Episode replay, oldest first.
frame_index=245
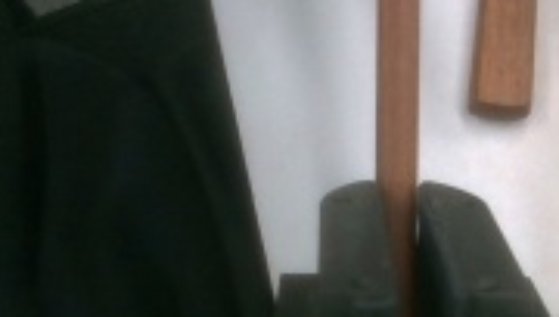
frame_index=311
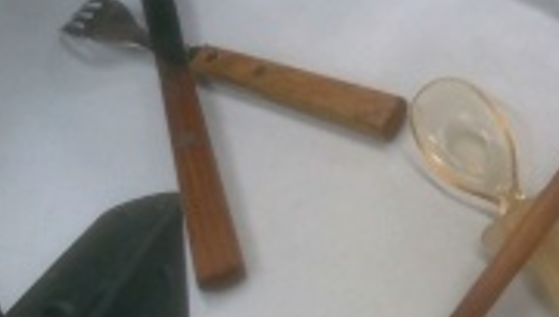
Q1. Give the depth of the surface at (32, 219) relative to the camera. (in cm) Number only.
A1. 28.2

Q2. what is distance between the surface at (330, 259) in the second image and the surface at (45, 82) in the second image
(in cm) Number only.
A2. 18.7

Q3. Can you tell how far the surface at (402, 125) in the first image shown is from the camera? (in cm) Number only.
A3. 9.4

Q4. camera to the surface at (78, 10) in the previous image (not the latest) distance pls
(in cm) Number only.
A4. 39.3

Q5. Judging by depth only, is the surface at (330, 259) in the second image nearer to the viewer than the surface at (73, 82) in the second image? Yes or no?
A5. yes

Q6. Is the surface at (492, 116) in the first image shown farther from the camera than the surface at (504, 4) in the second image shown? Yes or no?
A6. no

